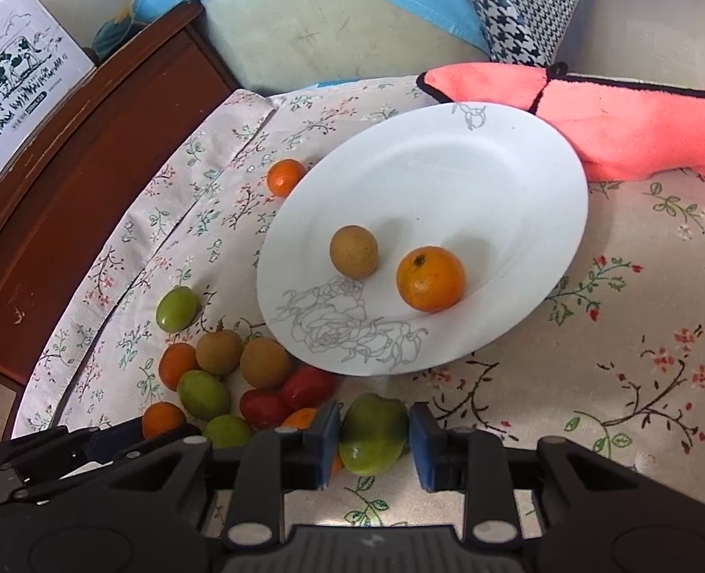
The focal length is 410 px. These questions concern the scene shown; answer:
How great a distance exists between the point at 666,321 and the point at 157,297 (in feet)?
1.18

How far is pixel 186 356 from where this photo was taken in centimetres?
24.1

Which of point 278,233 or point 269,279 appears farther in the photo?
point 278,233

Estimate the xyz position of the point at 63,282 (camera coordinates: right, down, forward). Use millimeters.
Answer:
(-300, -9, 356)

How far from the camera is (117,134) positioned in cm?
37.7

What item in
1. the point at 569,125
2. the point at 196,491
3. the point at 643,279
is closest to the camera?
the point at 196,491

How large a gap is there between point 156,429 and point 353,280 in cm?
14.1

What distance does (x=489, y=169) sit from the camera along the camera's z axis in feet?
0.77

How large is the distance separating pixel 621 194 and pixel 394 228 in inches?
5.31

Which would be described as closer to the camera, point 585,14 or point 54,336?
point 54,336

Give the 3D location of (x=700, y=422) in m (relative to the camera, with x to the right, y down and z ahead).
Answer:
(0.141, 0.053, 0.118)

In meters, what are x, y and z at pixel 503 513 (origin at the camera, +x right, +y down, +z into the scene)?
(0.025, 0.038, 0.059)

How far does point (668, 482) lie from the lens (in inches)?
4.43

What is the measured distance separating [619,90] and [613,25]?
1.07m

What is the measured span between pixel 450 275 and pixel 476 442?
10.3 cm

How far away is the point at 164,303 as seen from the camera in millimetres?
281

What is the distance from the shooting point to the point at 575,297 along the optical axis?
177mm

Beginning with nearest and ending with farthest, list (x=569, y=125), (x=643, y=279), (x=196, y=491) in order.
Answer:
(x=196, y=491) → (x=643, y=279) → (x=569, y=125)

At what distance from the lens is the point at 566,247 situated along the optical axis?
170 mm

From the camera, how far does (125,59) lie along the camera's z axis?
346 millimetres

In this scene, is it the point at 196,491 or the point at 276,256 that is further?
the point at 276,256

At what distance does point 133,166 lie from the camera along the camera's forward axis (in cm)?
40.2

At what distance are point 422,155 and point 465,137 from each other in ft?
0.10
